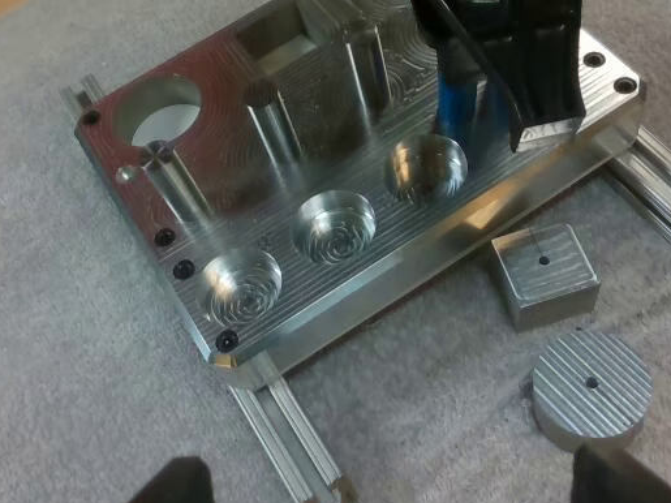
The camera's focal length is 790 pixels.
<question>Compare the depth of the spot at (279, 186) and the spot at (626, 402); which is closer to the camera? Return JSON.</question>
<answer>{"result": "spot at (626, 402)"}</answer>
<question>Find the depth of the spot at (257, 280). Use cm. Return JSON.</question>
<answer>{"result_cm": 36.8}</answer>
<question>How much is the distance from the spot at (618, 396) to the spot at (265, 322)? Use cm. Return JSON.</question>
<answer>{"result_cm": 15.6}</answer>
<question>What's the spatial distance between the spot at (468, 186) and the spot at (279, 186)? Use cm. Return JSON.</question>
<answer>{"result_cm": 9.2}</answer>
